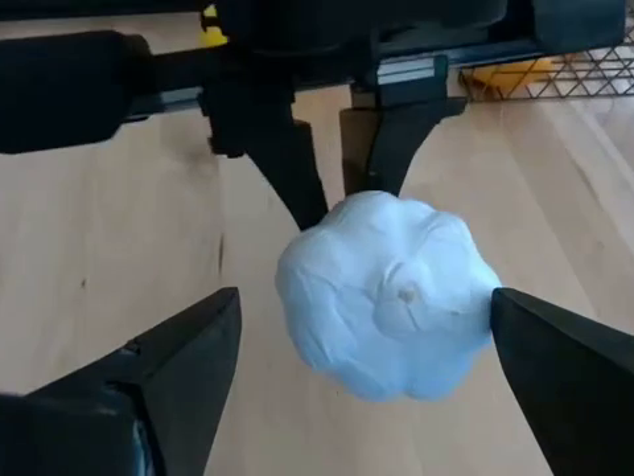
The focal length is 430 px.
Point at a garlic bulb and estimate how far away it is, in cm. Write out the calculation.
Pixel: (387, 294)
Edge pixels: (303, 231), (473, 357)
Size in the image = √((473 - 303)² + (357 - 231)²) = 212 px
Real size ≈ 5.5 cm
Depth = focal length · real size / size in the image = 430 · 5.5 / 212 = 11.2 cm
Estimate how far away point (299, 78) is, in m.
0.134
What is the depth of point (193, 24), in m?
0.426
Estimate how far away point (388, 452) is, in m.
0.231
